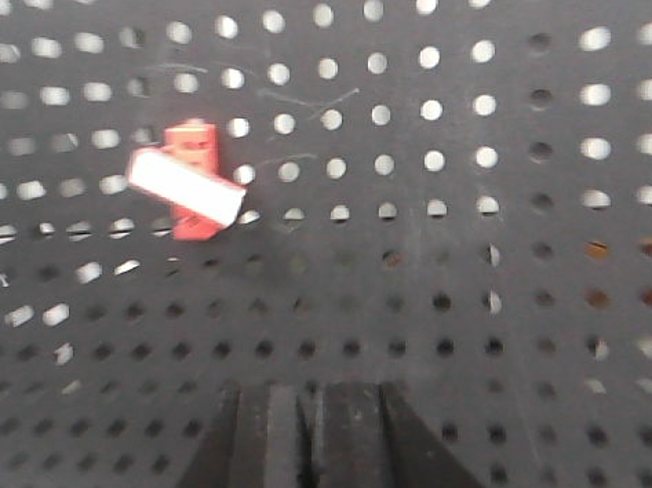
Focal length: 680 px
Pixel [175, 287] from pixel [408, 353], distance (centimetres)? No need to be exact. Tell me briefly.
Estimated: 9 centimetres.
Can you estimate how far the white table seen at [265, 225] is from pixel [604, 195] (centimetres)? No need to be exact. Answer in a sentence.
I can't see the white table here.
